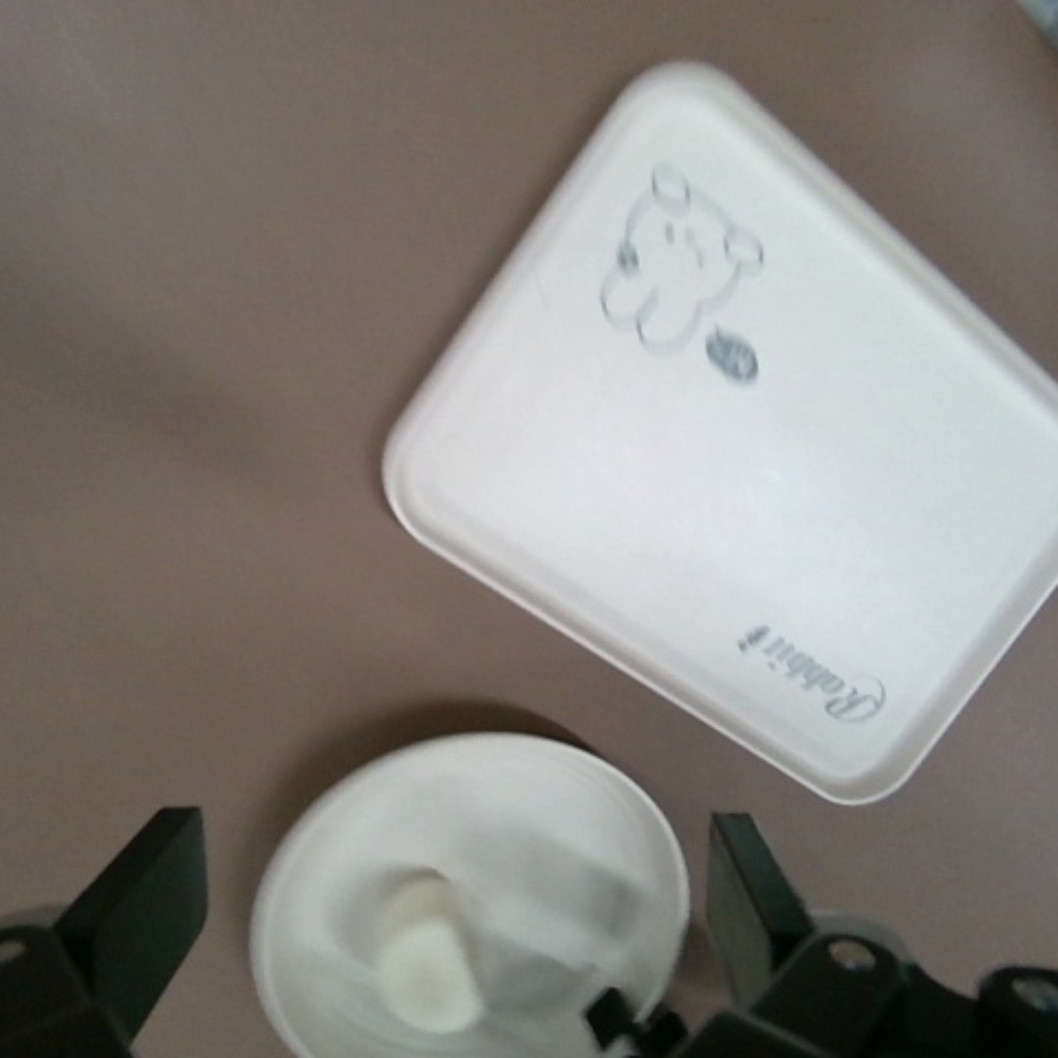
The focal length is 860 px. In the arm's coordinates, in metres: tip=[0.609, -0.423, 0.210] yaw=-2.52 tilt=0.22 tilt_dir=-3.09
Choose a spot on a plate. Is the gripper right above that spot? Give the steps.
Plate: at (525, 827)
Going straight down, the gripper lands at: (395, 586)
Gap right in the image: about 0.054 m
Gap up in the image: about -0.117 m
Image right, in the arm's axes = (cos(yaw), sin(yaw)) = (cos(-2.52), sin(-2.52)) = (-0.813, -0.582)
Image up, in the arm's axes = (-sin(yaw), cos(yaw)) = (0.582, -0.813)
Move = gap right * image right + gap up * image up = 0.054 * (-0.813, -0.582) + (-0.117) * (0.582, -0.813) = (-0.112, 0.064) m
Goal = tip + move = (0.609, -0.423) + (-0.112, 0.064) = (0.497, -0.359) m
Distance to move = sqrt((-0.112)^2 + 0.064^2) = 0.129 m
Lined up (within 0.02 m)? 0.129 >= 0.02, so no
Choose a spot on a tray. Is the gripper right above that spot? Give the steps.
Tray: at (790, 463)
Going straight down, the gripper lands at: (395, 586)
Gap right in the image: about 0.177 m
Gap up in the image: about 0.046 m
Image right, in the arm's axes = (cos(yaw), sin(yaw)) = (cos(-2.52), sin(-2.52)) = (-0.813, -0.582)
Image up, in the arm's axes = (-sin(yaw), cos(yaw)) = (0.582, -0.813)
Move = gap right * image right + gap up * image up = 0.177 * (-0.813, -0.582) + 0.046 * (0.582, -0.813) = (-0.117, -0.140) m
Goal = tip + move = (0.609, -0.423) + (-0.117, -0.140) = (0.492, -0.563) m
Distance to move = sqrt((-0.117)^2 + (-0.140)^2) = 0.182 m
Lined up (within 0.02 m)? 0.182 >= 0.02, so no
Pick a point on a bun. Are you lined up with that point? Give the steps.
Bun: at (417, 970)
Going straight down, the gripper lands at: (395, 586)
Gap right in the image: about 0.001 m
Gap up in the image: about -0.169 m
Image right, in the arm's axes = (cos(yaw), sin(yaw)) = (cos(-2.52), sin(-2.52)) = (-0.813, -0.582)
Image up, in the arm's axes = (-sin(yaw), cos(yaw)) = (0.582, -0.813)
Move = gap right * image right + gap up * image up = 0.001 * (-0.813, -0.582) + (-0.169) * (0.582, -0.813) = (-0.099, 0.137) m
Goal = tip + move = (0.609, -0.423) + (-0.099, 0.137) = (0.510, -0.286) m
Distance to move = sqrt((-0.099)^2 + 0.137^2) = 0.169 m
Lined up (within 0.02 m)? 0.169 >= 0.02, so no
